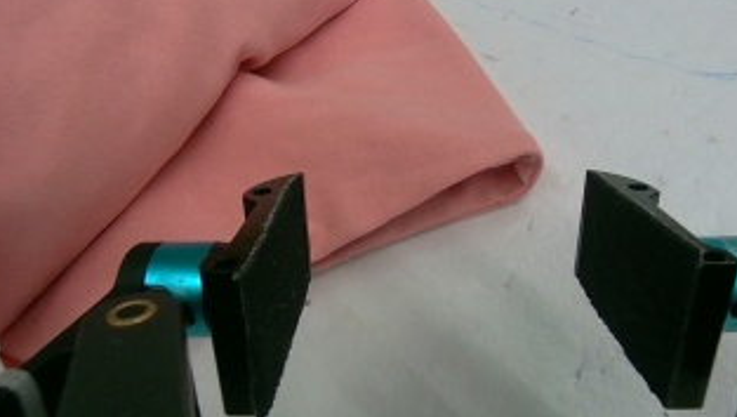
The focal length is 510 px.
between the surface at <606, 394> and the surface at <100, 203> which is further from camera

The surface at <100, 203>.

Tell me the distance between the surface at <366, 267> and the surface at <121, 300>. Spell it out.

Eight centimetres.

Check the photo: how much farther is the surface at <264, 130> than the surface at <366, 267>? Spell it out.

Two centimetres.

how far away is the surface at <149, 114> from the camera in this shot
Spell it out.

Sixteen centimetres.

